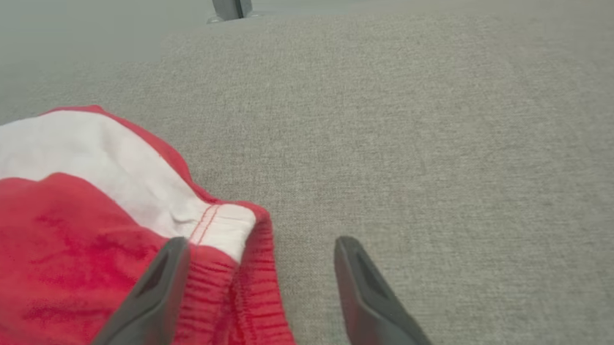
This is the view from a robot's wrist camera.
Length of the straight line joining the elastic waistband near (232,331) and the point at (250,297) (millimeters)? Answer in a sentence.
The elastic waistband near (232,331) and the point at (250,297) are 13 millimeters apart.
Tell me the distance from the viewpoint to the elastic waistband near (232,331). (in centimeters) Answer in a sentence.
The depth of the elastic waistband near (232,331) is 11.0 centimeters.
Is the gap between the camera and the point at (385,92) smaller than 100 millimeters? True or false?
false
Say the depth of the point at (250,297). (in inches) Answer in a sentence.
The point at (250,297) sits 4.7 inches from the camera.
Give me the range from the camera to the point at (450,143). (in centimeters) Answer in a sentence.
Along the camera's viewing axis, the point at (450,143) is 18.8 centimeters out.
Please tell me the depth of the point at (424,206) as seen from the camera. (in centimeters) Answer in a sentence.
The camera sees the point at (424,206) at a depth of 16.2 centimeters.
